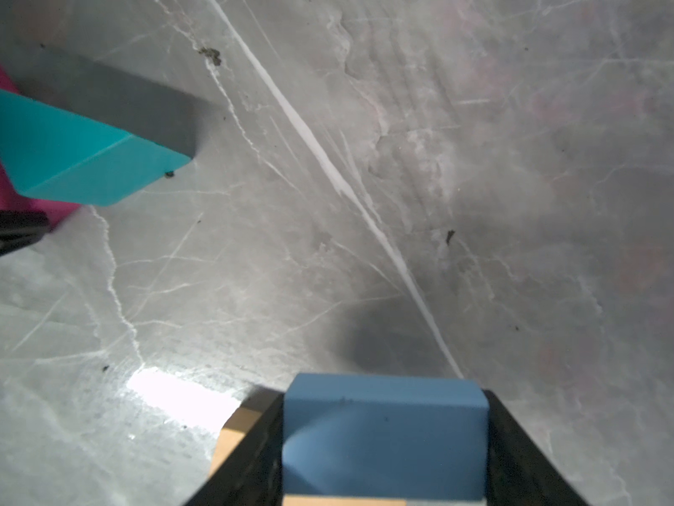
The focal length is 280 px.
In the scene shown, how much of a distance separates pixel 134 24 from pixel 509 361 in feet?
0.691

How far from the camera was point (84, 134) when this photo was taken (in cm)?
10.1

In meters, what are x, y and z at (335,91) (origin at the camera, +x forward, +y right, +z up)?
(0.123, 0.000, 0.065)

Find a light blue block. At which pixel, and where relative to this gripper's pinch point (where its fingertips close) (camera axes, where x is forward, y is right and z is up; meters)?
[386, 407], offset (-0.019, -0.003, 0.012)

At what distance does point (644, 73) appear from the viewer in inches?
4.35

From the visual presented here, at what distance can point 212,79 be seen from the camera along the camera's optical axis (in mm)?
127

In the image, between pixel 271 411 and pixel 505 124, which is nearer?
pixel 271 411

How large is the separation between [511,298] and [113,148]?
158 millimetres

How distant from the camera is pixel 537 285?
0.380 feet

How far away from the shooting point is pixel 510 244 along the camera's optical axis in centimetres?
11.7

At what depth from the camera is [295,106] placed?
0.124m

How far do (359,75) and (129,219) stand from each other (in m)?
0.114

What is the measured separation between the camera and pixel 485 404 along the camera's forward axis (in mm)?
74

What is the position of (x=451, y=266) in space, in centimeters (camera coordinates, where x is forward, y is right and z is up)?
(11.9, 5.1, -0.5)

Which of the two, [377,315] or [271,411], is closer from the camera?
[271,411]

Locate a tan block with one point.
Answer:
(234, 434)

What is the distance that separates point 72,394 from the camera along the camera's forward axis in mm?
134

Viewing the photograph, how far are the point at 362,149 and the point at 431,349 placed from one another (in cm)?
8.6
